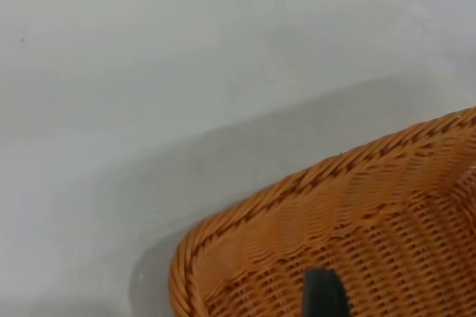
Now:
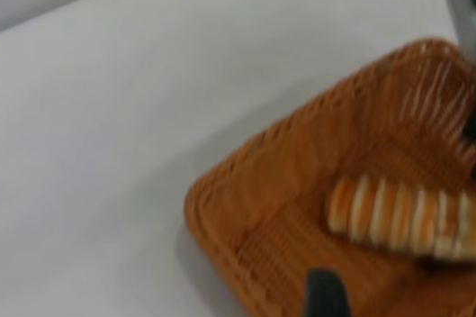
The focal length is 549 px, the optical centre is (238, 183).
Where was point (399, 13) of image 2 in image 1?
[467, 37]
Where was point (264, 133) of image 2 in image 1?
[303, 177]
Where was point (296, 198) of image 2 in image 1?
[302, 252]
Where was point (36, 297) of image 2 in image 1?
out of view
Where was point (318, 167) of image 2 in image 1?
[340, 219]
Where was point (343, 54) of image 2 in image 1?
[394, 70]
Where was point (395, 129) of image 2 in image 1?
[438, 191]
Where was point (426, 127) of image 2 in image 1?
[474, 200]
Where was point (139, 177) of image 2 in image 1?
[103, 166]
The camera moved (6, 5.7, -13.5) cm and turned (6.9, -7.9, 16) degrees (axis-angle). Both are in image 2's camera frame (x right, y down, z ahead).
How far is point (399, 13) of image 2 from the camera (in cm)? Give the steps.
Same point in image 1: (467, 37)
Lens distortion: small
Corrected for the turn = (467, 37) rotated by (-6.9, 7.9, -16) degrees = (509, 29)
Disparity in x = 509 - 399 = 110 px
Pixels from centre = 509 - 238 = 271 px
Depth = (focal length · move right - pixels from centre · move ahead) / disparity = (549 · 6 - 271 · (-13.5)) / 110 = (3294 - (-3658.5)) / 110 = 6952.5 / 110 = 63.2 cm
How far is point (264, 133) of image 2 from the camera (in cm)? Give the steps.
Same point in image 1: (303, 177)
Lens distortion: small
Corrected for the turn = (303, 177) rotated by (-6.9, 7.9, -16) degrees = (386, 214)
Disparity in x = 386 - 264 = 122 px
Pixels from centre = 386 - 238 = 148 px
Depth = (focal length · move right - pixels from centre · move ahead) / disparity = (549 · 6 - 148 · (-13.5)) / 122 = (3294 - (-1998)) / 122 = 5292 / 122 = 43.4 cm
